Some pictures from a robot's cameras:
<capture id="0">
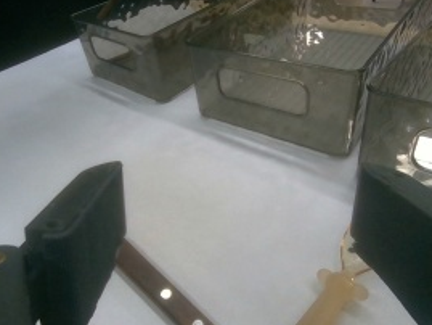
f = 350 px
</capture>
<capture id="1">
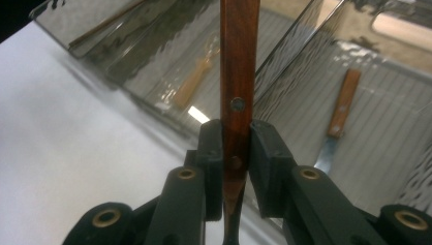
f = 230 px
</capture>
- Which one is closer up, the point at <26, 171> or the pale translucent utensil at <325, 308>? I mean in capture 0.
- The pale translucent utensil at <325, 308>
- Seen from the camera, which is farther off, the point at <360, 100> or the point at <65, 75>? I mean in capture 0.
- The point at <65, 75>
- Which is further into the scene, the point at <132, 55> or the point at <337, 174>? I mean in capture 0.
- The point at <132, 55>
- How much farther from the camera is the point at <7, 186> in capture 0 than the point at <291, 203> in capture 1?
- 24.0cm
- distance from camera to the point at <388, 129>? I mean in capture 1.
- ~25.4cm
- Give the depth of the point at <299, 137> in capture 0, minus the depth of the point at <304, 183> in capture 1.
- 22.7cm
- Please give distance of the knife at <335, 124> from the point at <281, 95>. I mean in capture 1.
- ~7.1cm
